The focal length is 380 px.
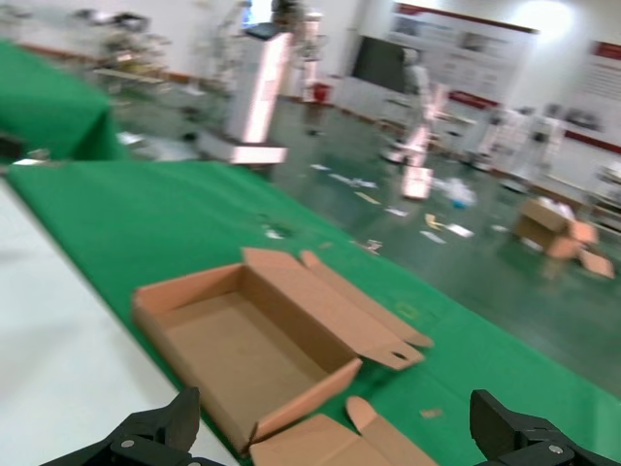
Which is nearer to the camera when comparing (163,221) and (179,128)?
(163,221)

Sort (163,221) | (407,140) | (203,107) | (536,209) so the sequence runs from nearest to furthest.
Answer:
(163,221) < (536,209) < (203,107) < (407,140)

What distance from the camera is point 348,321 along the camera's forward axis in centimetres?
59.6

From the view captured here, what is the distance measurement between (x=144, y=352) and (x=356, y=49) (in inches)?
277.47

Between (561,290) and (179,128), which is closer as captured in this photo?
(561,290)

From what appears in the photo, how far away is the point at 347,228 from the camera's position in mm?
3094

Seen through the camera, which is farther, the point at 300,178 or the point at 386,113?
the point at 386,113

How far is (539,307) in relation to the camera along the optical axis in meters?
2.795

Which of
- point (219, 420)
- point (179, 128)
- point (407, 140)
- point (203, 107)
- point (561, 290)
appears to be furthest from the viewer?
point (407, 140)

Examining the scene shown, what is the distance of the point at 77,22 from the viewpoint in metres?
4.661

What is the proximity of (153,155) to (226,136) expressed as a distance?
0.633 metres

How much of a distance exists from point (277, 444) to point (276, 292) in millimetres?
240

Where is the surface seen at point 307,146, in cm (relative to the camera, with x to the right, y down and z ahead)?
(-7.7, -124.9, 531.9)

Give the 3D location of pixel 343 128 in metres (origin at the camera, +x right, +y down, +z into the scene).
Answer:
(0.563, -1.919, 6.829)

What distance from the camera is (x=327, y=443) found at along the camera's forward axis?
0.414m

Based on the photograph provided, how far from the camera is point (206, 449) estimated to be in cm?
37.1

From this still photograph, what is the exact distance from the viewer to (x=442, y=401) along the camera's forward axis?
0.536m

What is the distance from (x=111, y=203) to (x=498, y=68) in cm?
650.5

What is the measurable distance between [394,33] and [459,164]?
245.2 centimetres

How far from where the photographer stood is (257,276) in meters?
0.598

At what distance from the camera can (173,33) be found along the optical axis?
5.365m

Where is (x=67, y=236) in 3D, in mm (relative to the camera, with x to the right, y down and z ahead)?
(-401, 1, 616)

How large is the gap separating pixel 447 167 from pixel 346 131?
1828 millimetres
